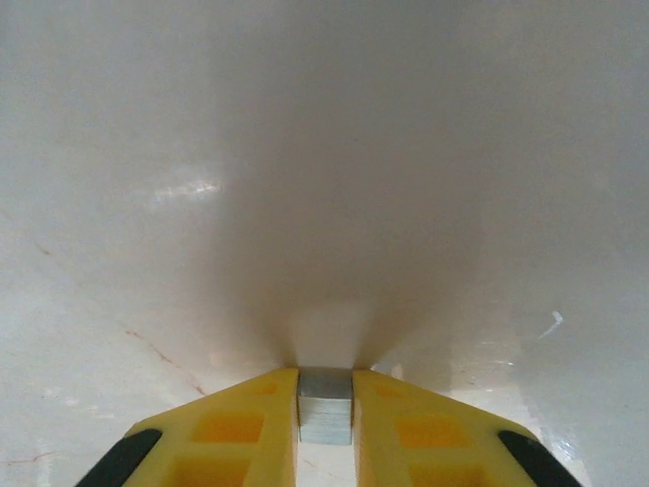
distance camera to the spot at (568, 411): 91 millimeters
Euclidean distance the spot at (315, 284) to the spot at (83, 192): 40 millimeters
farther from lens, the spot at (107, 319) or the spot at (83, 192): the spot at (107, 319)
camera depth of the spot at (315, 284): 70 millimeters
the spot at (107, 319)–the spot at (557, 185) distance: 85 millimeters
